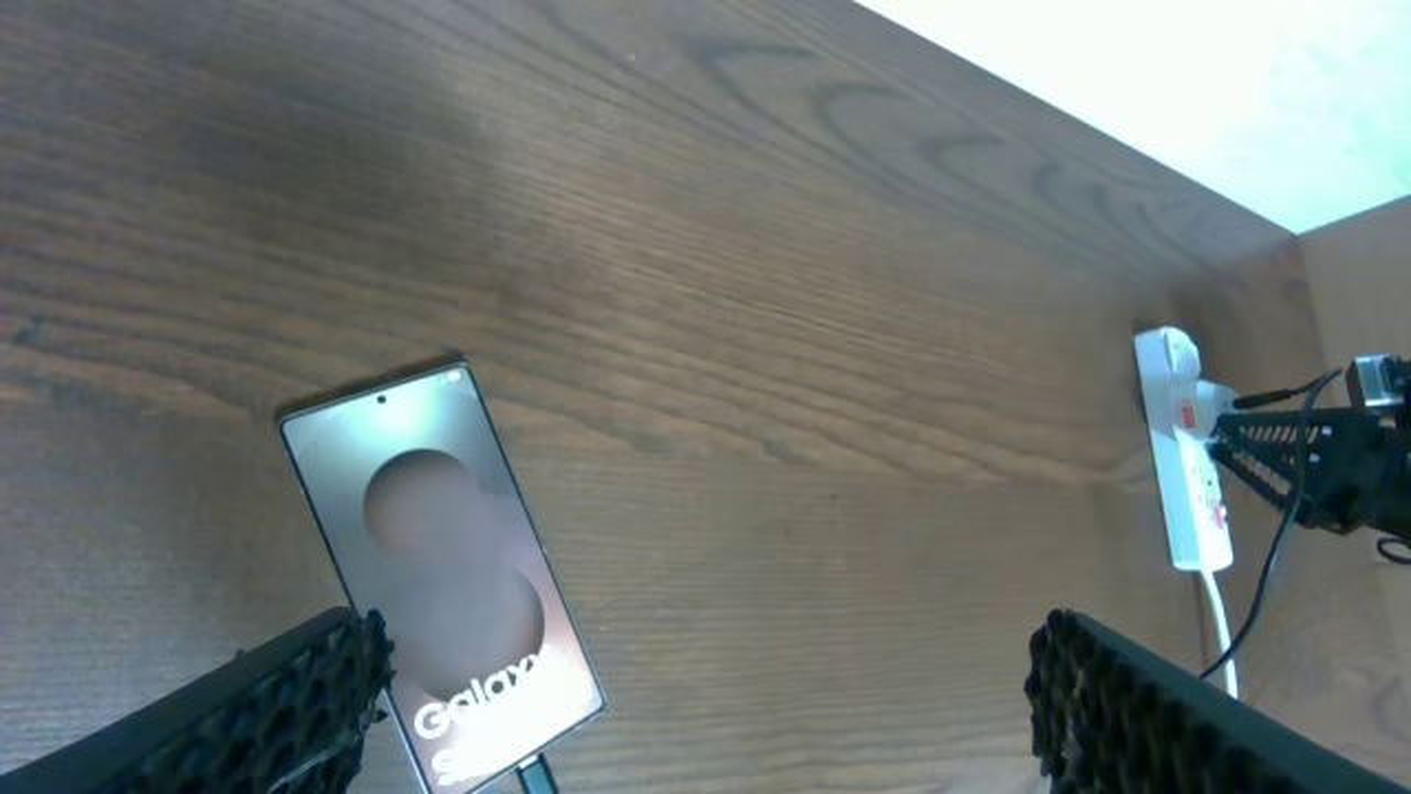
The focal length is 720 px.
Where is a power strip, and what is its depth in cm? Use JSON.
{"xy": [1187, 400], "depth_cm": 58.7}
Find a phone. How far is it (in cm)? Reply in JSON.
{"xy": [393, 448], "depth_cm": 28.7}
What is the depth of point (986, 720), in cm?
44.0
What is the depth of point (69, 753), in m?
0.06
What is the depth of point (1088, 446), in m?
0.56
